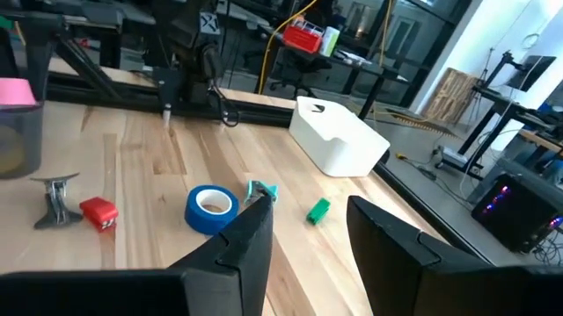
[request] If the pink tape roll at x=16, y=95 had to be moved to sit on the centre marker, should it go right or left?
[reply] right
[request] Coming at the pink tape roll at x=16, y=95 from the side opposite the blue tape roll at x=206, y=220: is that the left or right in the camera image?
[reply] left
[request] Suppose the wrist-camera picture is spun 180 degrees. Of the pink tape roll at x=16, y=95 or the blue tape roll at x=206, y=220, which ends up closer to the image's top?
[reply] the blue tape roll
